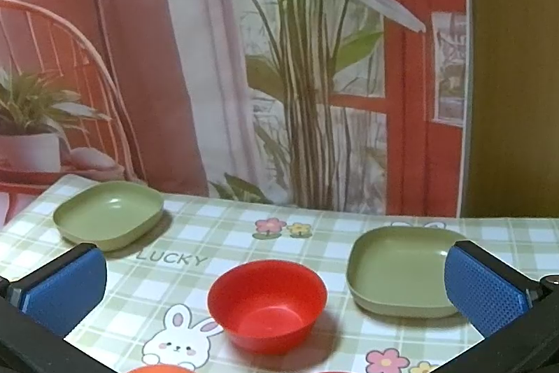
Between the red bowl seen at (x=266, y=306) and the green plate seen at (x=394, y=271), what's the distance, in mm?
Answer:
Approximately 161 millimeters.
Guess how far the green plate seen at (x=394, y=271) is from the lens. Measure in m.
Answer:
Around 0.594 meters.
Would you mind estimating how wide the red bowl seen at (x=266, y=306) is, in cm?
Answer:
11.7 centimeters, roughly.
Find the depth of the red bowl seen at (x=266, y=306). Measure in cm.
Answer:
54.4 centimeters.
